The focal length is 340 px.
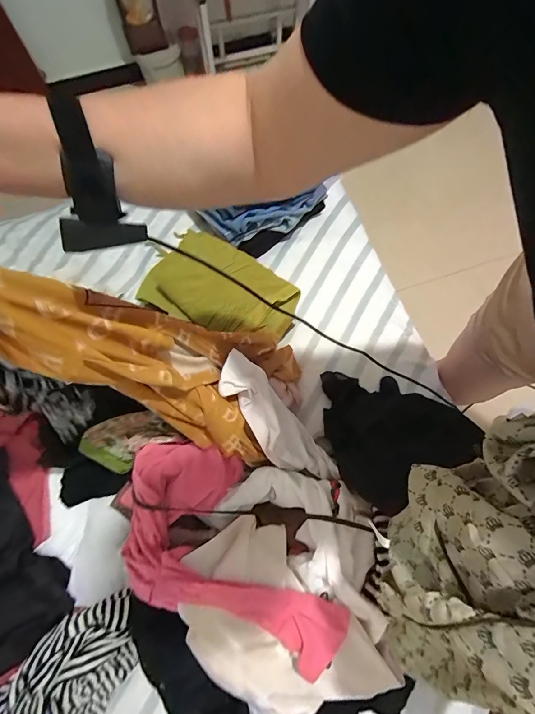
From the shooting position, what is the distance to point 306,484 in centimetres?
59.8

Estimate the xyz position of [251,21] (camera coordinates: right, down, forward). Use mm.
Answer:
(-83, -1734, 1776)

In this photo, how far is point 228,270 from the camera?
70.0cm

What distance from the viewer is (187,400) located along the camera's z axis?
0.504 metres

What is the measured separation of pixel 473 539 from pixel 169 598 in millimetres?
430

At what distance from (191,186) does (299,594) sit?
57.4cm

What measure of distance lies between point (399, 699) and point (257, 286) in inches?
28.54

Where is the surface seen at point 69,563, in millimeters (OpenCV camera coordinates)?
(-353, 367, 611)

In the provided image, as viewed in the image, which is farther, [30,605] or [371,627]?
[30,605]

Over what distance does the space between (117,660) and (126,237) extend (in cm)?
66.1

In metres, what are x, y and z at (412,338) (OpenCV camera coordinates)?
(0.329, -0.041, 0.780)

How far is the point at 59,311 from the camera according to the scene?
33.1cm

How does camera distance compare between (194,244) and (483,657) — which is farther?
(194,244)

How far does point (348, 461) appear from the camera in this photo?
58.5 cm

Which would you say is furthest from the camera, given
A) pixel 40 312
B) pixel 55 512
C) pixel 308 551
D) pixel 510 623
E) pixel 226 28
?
pixel 226 28

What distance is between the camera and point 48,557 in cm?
60.8

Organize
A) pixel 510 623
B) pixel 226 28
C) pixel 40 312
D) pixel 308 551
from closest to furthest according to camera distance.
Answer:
pixel 510 623 < pixel 40 312 < pixel 308 551 < pixel 226 28

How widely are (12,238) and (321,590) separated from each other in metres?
1.007

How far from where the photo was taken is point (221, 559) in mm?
534

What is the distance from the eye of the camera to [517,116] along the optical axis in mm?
321

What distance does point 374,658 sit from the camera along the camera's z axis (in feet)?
1.681

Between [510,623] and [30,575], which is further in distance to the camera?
[30,575]

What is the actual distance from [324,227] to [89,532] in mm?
812
